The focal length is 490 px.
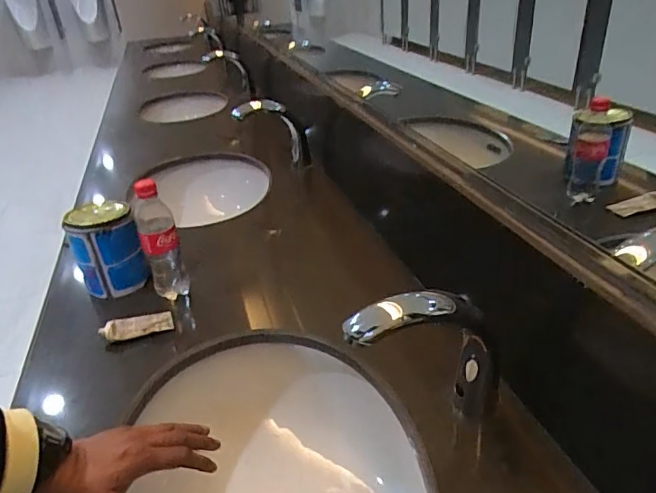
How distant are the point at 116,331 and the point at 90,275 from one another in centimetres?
13.6

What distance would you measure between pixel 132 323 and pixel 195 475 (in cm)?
23.3

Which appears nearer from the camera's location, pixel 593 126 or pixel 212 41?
pixel 593 126

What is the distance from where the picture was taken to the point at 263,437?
705 millimetres

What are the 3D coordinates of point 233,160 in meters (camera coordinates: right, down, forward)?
(-0.260, -0.238, 1.366)

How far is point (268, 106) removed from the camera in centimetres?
116.5

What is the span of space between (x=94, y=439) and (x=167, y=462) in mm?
82

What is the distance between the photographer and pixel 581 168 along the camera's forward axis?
0.954 metres

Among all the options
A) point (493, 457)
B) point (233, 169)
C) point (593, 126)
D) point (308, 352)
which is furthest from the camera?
point (233, 169)

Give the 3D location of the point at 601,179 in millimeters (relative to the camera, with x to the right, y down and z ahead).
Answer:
(543, -132, 981)

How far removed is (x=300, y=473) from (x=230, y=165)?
0.901m

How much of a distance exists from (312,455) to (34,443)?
0.367m

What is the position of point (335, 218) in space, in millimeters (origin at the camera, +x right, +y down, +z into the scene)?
(21, -77, 1340)

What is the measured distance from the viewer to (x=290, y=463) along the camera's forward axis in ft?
2.283

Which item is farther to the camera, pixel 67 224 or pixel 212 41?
pixel 212 41

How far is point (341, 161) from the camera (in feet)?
4.386

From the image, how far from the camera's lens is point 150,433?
21.71 inches

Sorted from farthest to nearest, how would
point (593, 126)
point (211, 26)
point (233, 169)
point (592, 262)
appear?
point (211, 26) > point (233, 169) > point (593, 126) > point (592, 262)

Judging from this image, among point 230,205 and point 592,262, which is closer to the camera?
point 592,262

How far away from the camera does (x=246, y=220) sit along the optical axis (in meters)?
1.360

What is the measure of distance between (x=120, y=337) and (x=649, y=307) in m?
0.639

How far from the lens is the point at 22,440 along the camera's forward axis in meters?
0.452

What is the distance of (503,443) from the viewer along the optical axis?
21.74 inches
